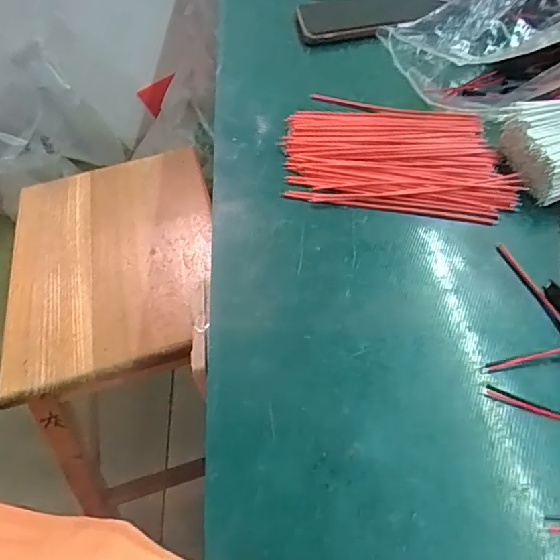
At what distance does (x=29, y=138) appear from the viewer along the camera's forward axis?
1.35 m

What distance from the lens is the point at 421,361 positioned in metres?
0.28

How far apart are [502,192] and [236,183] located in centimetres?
18.4

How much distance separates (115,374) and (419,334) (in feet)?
1.23

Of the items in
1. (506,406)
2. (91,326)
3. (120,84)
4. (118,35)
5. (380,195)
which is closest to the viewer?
(506,406)

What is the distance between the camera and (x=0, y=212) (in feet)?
4.73

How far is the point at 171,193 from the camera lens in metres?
0.71

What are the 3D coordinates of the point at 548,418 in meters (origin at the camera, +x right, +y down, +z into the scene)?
(0.130, 0.067, 0.252)

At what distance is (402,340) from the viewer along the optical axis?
286 mm

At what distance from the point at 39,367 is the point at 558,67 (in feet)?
1.78

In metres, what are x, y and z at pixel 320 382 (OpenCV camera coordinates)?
(0.021, 0.054, 0.273)

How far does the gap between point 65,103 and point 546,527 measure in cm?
140.4

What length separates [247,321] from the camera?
30.1 cm

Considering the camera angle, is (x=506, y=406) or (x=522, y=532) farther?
(x=506, y=406)

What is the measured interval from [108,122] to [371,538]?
1.44 meters

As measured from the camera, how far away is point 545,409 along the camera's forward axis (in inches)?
10.03

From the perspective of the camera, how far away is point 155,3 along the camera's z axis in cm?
110.6

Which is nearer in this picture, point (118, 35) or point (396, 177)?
point (396, 177)

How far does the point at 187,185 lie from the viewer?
0.71 meters

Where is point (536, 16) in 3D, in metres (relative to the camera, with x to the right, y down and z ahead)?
(0.193, -0.198, 0.391)

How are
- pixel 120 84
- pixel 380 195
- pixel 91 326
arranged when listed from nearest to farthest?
pixel 380 195 < pixel 91 326 < pixel 120 84

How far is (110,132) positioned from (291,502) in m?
1.43

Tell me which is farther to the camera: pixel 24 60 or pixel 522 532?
pixel 24 60
